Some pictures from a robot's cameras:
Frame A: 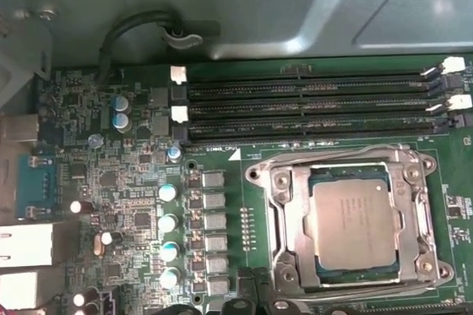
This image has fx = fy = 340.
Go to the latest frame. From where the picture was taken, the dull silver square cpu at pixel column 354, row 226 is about 16.4 centimetres away.
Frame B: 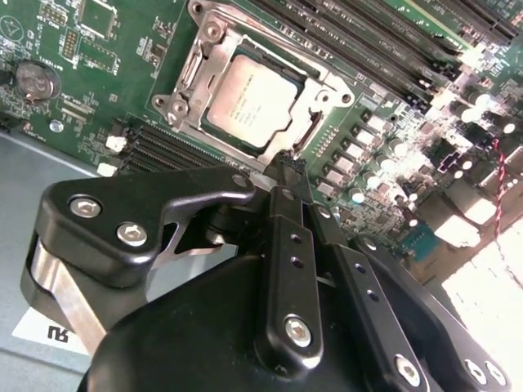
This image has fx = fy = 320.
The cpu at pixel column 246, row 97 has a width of 4.4 centimetres.
